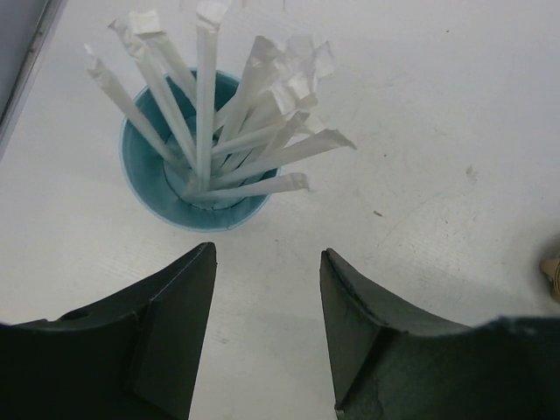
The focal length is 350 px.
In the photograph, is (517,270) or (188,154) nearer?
(188,154)

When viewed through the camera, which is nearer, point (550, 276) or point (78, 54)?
point (78, 54)

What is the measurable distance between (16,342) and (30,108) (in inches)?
15.46

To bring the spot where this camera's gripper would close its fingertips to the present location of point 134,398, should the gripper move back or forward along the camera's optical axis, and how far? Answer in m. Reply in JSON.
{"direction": "back", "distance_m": 0.078}

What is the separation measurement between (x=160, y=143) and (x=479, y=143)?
37.1 cm

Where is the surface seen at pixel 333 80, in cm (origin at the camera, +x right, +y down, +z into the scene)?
(6.2, -14.9, 38.4)

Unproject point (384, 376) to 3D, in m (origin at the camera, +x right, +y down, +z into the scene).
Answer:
(0.019, 0.029, 0.061)

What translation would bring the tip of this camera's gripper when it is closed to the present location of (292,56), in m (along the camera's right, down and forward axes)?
(0.012, -0.093, 0.015)

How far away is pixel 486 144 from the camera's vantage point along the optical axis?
0.419 metres

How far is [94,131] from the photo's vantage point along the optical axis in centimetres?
35.5

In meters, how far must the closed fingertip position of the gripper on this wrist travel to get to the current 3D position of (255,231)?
0.241

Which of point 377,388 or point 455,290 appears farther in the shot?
point 455,290

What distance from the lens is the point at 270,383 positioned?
16.13 inches

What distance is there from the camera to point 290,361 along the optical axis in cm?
41.0

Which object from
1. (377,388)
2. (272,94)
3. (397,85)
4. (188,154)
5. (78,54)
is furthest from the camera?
(397,85)

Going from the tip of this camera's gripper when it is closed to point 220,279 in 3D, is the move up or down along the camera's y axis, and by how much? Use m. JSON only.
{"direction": "down", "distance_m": 0.057}

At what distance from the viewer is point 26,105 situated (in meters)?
0.344

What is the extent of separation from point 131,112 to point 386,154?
0.953 feet

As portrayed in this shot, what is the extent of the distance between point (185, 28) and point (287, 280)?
0.295 metres

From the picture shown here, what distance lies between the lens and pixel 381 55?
38.9 centimetres

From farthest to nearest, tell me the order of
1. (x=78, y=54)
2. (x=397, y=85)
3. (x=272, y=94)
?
1. (x=397, y=85)
2. (x=78, y=54)
3. (x=272, y=94)

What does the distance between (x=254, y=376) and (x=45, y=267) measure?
26.1 cm

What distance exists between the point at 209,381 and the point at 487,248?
380mm

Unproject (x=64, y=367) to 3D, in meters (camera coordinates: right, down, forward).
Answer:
(-0.032, 0.023, 0.051)

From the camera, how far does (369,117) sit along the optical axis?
0.395m

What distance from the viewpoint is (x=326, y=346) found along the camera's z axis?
41.5 cm

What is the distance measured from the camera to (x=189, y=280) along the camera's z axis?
4.29 inches
